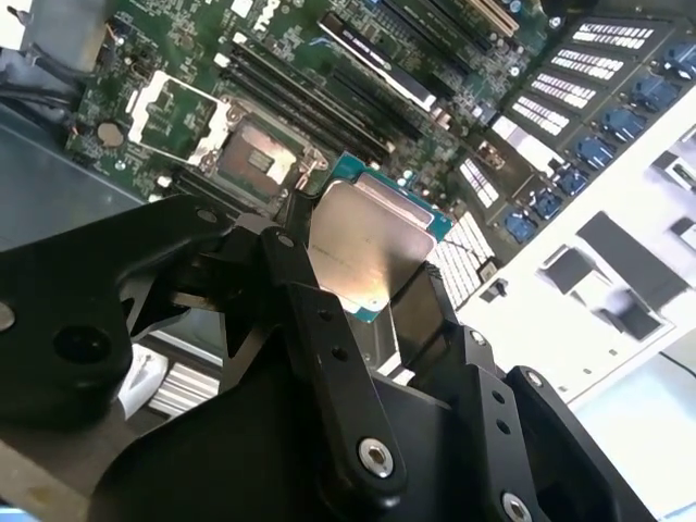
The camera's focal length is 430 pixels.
From the lens, the spot at pixel (514, 143) is about 314mm away.
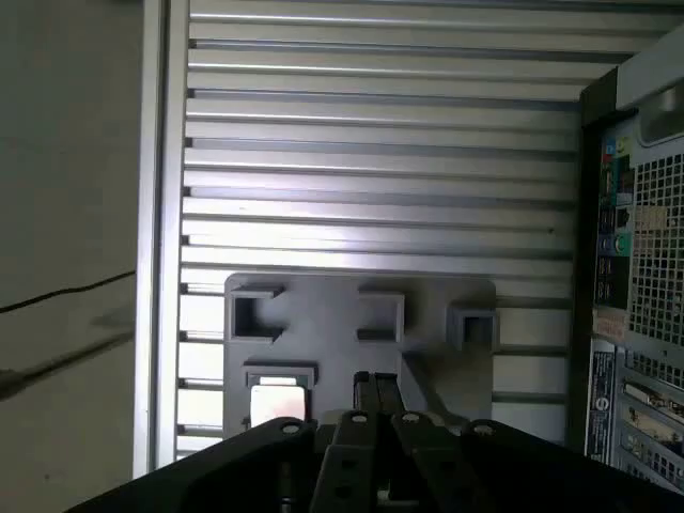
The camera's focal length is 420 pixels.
From the lens, the spot at pixel (152, 361) is about 350mm away.
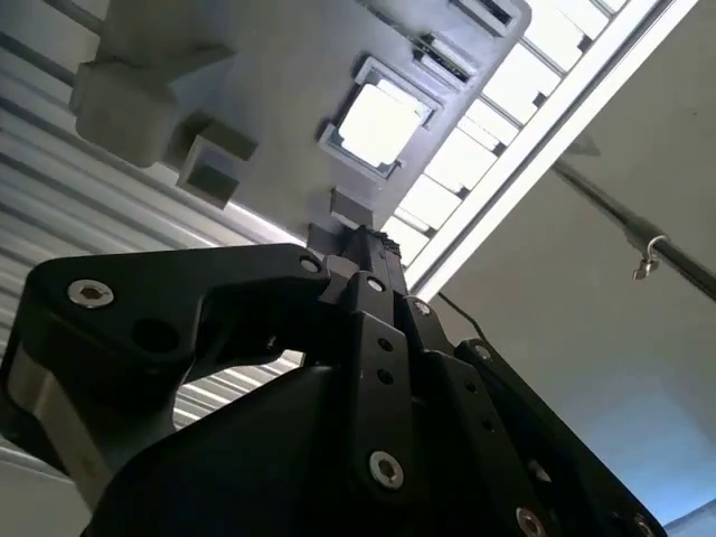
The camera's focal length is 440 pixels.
From the lens, the spot at pixel (680, 162) is about 1175mm away.
